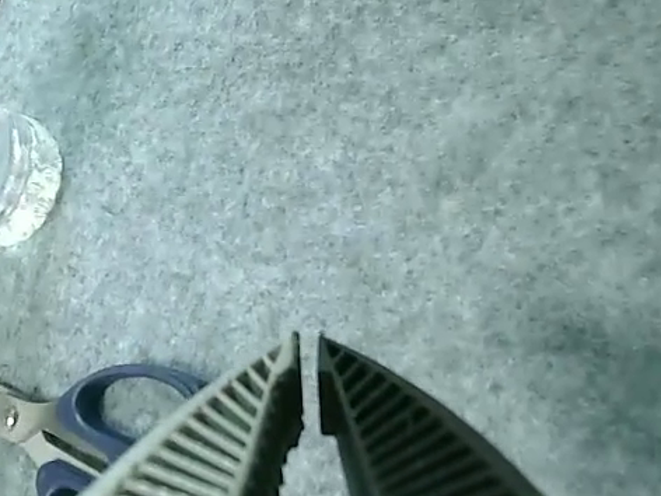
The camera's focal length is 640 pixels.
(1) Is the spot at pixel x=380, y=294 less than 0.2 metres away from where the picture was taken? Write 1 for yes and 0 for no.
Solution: 1
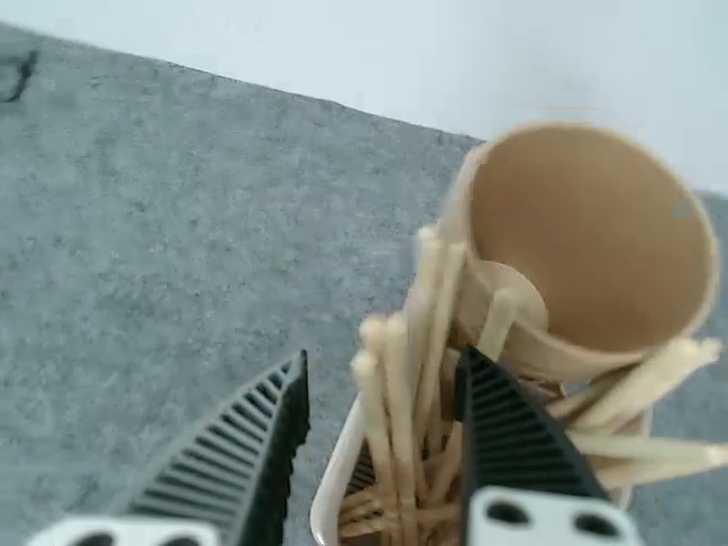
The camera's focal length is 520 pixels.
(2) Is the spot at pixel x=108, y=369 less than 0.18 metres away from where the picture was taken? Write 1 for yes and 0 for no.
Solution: 0
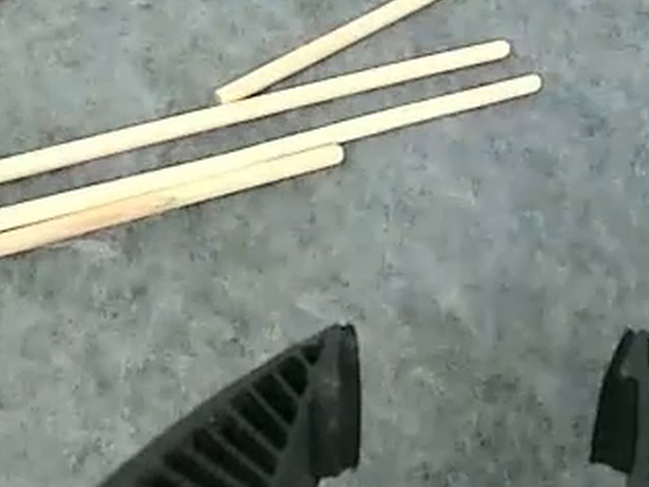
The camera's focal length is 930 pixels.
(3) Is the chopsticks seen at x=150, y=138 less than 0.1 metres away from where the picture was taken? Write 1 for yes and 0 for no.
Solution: 0
